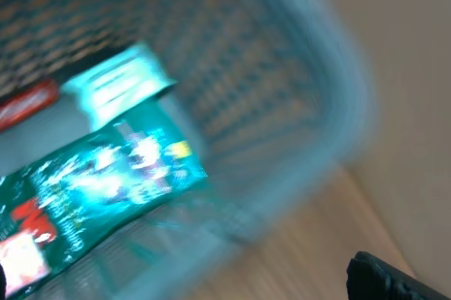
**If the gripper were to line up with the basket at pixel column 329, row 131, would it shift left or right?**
right

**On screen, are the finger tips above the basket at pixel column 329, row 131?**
no

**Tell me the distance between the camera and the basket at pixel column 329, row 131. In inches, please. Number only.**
9

